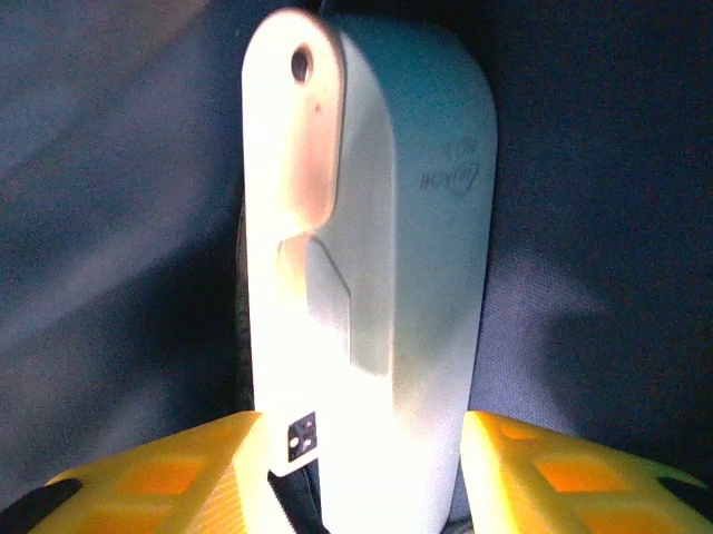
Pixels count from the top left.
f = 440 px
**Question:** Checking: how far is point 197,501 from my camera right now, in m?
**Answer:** Close to 0.058 m.

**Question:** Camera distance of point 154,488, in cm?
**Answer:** 7.0 cm, roughly.

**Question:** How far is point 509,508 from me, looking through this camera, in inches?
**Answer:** I'd say 2.6 in.

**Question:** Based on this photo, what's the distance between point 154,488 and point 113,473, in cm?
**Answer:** Just about 0.7 cm.

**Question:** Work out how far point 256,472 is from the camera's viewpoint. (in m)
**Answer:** The depth is 0.085 m.

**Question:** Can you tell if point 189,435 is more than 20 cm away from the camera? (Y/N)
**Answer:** N

